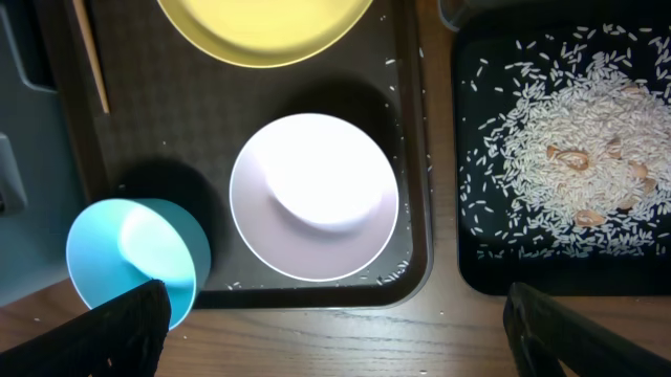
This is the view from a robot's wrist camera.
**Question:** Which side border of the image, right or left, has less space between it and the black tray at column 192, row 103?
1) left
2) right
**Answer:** 1

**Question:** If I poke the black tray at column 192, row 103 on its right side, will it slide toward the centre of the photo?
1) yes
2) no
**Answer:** 2

